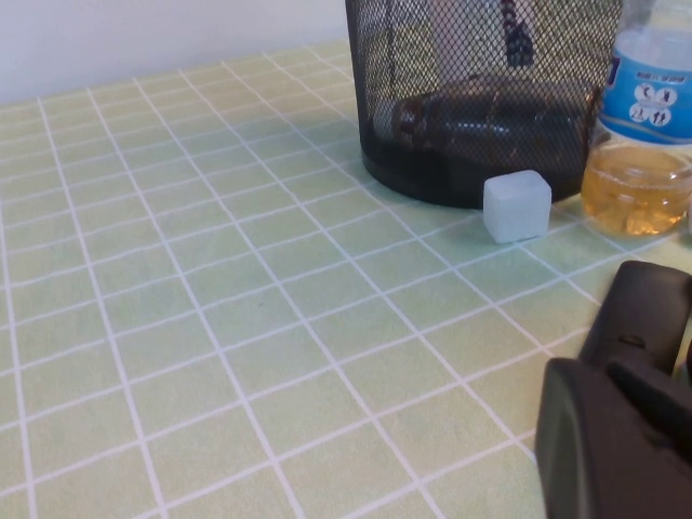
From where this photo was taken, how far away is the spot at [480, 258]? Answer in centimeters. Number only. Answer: 38.7
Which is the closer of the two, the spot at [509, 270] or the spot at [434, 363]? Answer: spot at [434, 363]
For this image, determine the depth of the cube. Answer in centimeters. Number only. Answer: 37.9
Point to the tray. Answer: Tray not visible.
